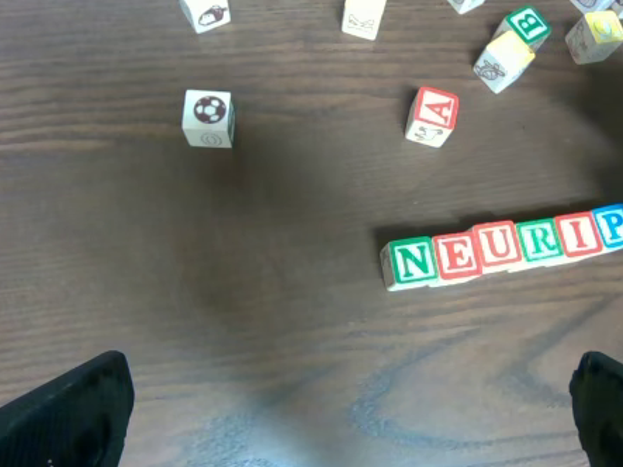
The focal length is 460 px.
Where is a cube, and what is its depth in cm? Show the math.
Location: (208, 113)
Edges: (208, 92), (208, 146)
Span in pixels = 146 - 92 = 54 px
Real span ≈ 3.8 cm
Depth = focal length * real span / span in pixels = 460 * 3.8 / 54 = 32.4 cm
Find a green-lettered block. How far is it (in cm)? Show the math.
Location: (408, 253)
Edges: (383, 268), (433, 259)
Span in pixels = sqrt((433 - 383)^2 + (268 - 259)^2) = 51 px
Real span ≈ 3.3 cm
Depth = focal length * real span / span in pixels = 460 * 3.3 / 51 = 29.8 cm
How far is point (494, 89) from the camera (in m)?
0.375
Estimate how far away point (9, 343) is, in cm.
28.1
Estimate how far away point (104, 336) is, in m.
0.288
